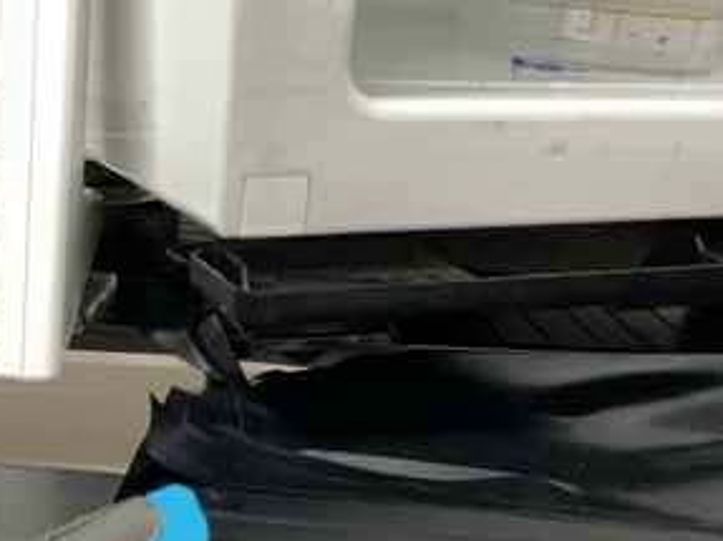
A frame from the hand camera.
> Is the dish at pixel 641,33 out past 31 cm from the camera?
Yes.
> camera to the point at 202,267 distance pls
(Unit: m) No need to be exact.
0.31
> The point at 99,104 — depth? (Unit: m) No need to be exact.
0.32
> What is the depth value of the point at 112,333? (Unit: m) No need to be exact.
0.36
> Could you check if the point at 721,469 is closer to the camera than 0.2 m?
No.
